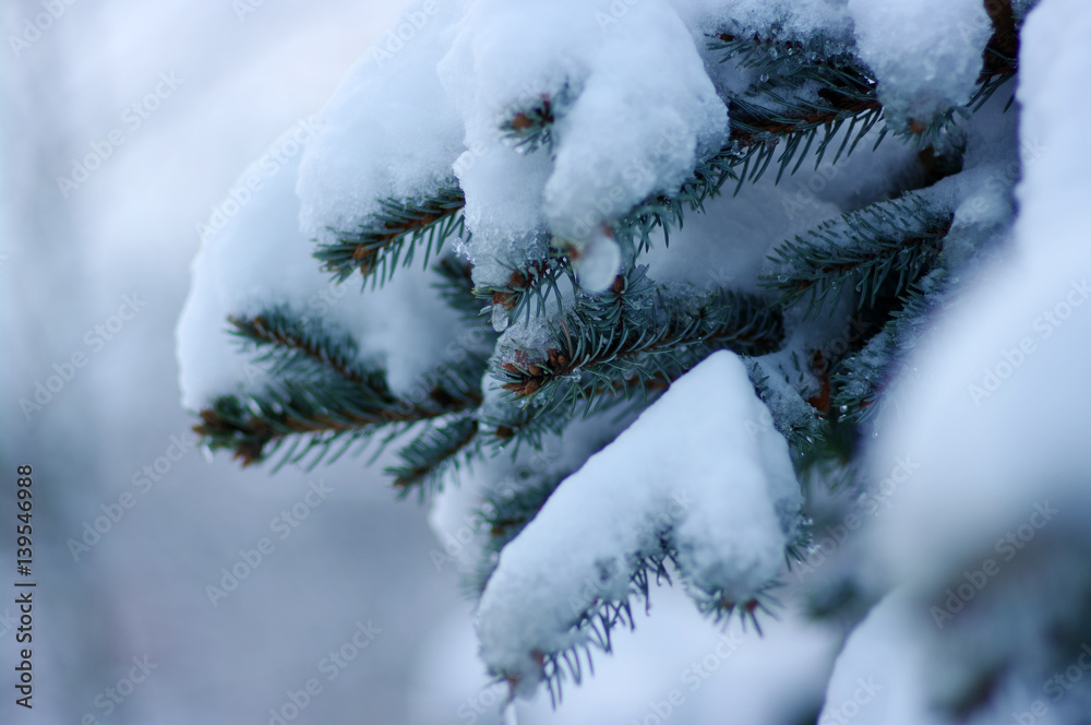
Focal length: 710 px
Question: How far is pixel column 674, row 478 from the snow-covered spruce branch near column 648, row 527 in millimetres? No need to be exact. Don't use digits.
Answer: twenty-two millimetres

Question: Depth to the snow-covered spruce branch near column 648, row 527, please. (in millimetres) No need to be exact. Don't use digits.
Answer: two hundred seventy-seven millimetres

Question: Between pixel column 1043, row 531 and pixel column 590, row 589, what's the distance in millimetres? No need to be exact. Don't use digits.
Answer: one hundred sixty-eight millimetres

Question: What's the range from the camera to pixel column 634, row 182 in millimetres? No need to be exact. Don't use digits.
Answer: two hundred sixty-one millimetres

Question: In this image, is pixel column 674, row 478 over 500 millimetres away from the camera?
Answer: no

